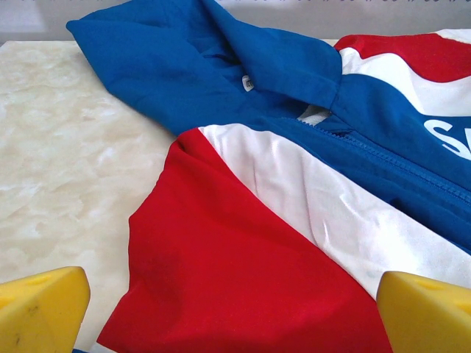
**If I wanted my jaws lined up with the zipper at <383, 158>, how far would I slide sideways?**
Something like 0.109 metres to the right.

**If I wanted my jaws lined up with the jacket at <242, 250>, how far would I slide sideways?**
Something like 0.005 metres to the right.

**Estimate depth: the jacket at <242, 250>.**
Somewhere near 0.153 metres.

**how far till the fingertips are even with the zipper at <383, 158>**
It's 0.127 metres.

